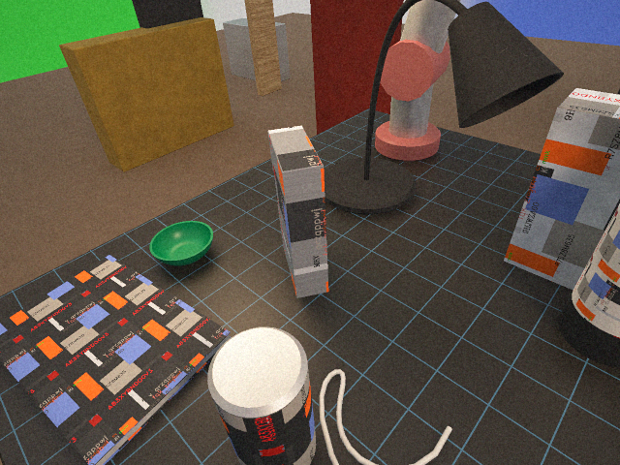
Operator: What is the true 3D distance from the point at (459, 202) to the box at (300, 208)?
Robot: 0.319 m
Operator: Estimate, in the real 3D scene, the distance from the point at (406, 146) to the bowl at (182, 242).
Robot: 0.411 m
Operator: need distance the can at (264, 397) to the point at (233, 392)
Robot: 0.020 m
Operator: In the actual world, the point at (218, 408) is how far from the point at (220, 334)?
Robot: 0.171 m
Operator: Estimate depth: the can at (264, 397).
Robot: 0.232 m
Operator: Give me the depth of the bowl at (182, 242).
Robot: 0.542 m
